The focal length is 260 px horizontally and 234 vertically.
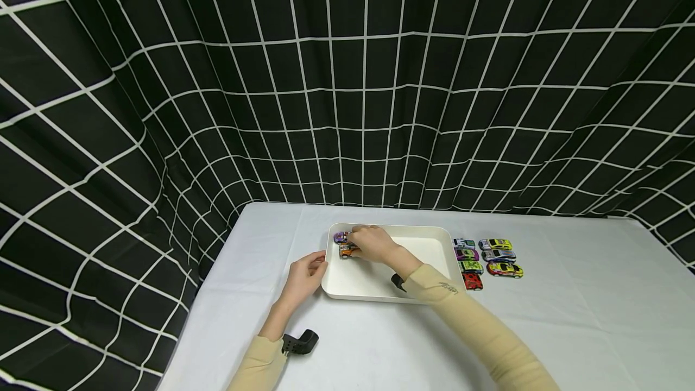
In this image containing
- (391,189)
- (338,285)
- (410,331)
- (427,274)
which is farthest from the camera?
(391,189)

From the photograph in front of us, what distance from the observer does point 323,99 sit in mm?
471

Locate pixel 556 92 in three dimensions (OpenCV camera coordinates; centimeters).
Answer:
(35.8, -19.1, 43.0)

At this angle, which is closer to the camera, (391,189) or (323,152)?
(323,152)

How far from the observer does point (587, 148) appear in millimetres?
520

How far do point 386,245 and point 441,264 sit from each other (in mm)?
178

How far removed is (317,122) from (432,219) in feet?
1.235

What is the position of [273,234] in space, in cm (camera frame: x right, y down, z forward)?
(-16.6, 10.5, 63.2)

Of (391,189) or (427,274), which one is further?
(391,189)

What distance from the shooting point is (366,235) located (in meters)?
0.483

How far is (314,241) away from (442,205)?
0.337 m

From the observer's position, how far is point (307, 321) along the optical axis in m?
0.475

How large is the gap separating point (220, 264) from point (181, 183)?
210 millimetres

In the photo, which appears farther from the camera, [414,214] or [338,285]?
[414,214]

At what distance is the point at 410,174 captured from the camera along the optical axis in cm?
61.0

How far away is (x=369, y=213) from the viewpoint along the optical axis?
0.674m

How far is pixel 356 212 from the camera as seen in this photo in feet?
2.213

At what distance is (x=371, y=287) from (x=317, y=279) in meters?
0.113

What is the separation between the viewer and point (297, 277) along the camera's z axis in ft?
1.488

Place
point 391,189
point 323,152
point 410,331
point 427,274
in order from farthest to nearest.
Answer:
point 391,189, point 323,152, point 410,331, point 427,274

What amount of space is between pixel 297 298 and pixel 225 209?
35.6 cm

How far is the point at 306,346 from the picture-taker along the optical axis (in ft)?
1.366

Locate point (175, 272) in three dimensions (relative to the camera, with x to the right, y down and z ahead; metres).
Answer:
(-0.284, 0.146, 0.442)
